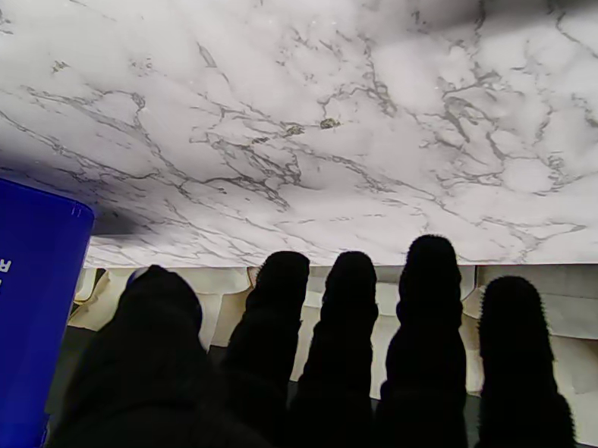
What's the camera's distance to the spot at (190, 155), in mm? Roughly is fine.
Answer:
Around 323 mm
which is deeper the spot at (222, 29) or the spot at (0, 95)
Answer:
The spot at (0, 95)
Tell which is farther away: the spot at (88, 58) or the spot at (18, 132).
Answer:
The spot at (18, 132)
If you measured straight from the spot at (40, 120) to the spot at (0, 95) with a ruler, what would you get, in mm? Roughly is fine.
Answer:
Around 28 mm
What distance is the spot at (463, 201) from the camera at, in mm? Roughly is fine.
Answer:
Around 320 mm
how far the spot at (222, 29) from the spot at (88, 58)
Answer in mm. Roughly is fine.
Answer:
Around 88 mm
